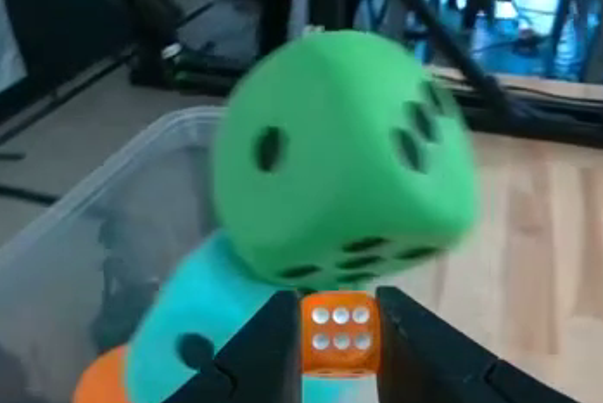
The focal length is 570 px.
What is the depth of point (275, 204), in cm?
20.1
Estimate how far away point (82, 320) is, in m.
0.313
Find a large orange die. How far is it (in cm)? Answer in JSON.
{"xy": [341, 320], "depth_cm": 9.9}
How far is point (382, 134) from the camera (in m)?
0.181
